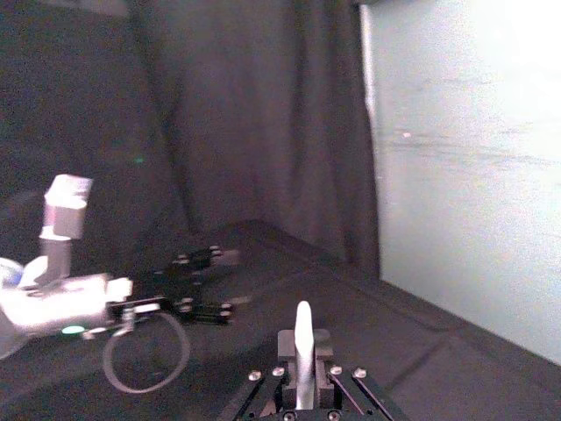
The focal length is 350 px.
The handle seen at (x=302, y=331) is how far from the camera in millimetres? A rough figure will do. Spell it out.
One hundred forty-six millimetres

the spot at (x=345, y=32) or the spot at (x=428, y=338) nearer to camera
The spot at (x=428, y=338)

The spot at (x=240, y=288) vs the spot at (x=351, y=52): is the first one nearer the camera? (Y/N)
Y

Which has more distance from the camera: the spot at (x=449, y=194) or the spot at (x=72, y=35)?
The spot at (x=449, y=194)

